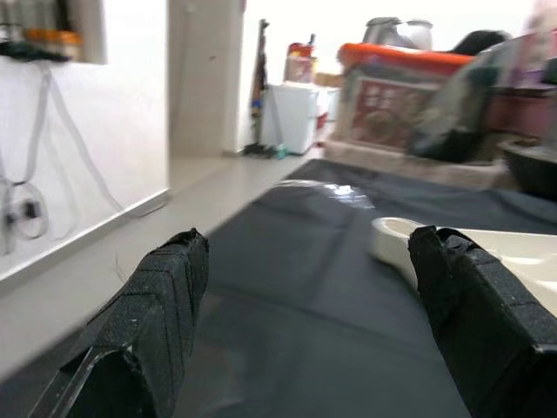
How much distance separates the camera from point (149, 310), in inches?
2.6 in.

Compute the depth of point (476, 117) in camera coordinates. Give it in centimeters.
105.4 cm.

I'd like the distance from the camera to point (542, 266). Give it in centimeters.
38.5 cm.

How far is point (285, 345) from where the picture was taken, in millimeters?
256 mm.

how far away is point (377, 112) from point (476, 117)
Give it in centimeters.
29.2 cm.

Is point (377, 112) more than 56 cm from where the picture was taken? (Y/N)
Y.

